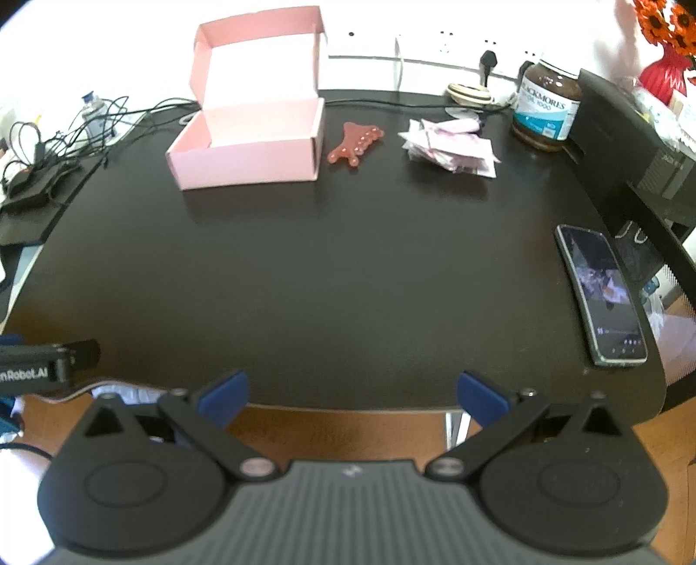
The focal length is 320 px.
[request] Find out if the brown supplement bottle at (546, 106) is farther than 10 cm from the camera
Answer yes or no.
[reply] yes
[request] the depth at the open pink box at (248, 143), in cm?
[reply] About 30.1 cm.
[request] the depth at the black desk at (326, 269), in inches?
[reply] Depth: 11.0 in.
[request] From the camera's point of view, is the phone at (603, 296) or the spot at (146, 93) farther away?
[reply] The farther one is the spot at (146, 93).
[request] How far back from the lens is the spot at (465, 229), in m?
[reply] 0.310 m, roughly.
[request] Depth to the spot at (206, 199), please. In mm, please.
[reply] Looks like 335 mm.
